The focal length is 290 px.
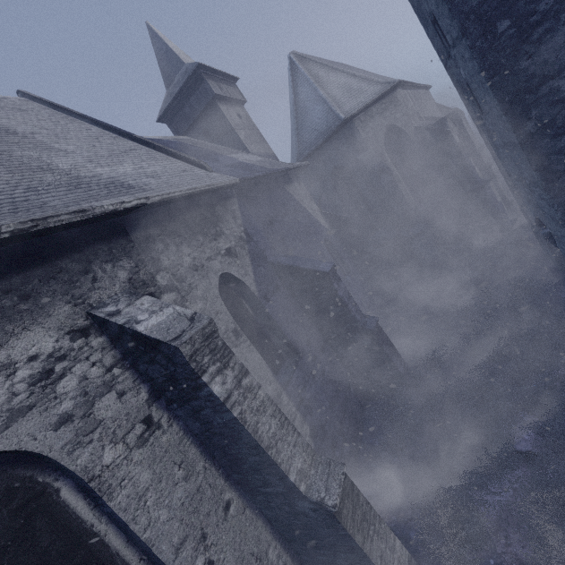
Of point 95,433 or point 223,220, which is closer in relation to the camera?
point 95,433

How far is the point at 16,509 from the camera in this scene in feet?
9.60

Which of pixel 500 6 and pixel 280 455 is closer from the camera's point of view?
pixel 280 455

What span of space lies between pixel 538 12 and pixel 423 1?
274 centimetres

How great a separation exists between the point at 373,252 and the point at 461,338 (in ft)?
19.9

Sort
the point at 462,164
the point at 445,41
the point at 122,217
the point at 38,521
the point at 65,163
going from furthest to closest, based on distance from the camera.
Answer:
1. the point at 462,164
2. the point at 445,41
3. the point at 65,163
4. the point at 122,217
5. the point at 38,521

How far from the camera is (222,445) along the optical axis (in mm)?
4010

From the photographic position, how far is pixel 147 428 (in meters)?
3.78

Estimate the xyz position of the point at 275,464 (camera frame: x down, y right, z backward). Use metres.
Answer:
(2.35, -0.09, -3.72)

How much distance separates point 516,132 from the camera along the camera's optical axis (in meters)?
5.58

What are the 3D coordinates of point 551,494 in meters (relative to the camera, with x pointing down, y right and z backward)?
(2.92, 3.70, -3.97)

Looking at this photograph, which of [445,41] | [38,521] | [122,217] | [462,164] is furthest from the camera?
[462,164]

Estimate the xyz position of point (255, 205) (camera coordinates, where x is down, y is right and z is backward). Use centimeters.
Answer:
(-244, -84, -904)

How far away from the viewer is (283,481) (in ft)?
12.5

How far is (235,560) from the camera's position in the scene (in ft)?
12.8

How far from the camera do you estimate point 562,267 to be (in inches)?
317

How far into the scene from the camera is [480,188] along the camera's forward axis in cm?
1165

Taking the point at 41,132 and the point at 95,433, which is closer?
the point at 95,433

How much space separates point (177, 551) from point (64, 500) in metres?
1.45

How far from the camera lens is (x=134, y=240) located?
4859 mm

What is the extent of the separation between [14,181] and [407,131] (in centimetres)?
1314

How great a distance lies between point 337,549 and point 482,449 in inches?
118

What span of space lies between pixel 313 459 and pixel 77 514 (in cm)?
293
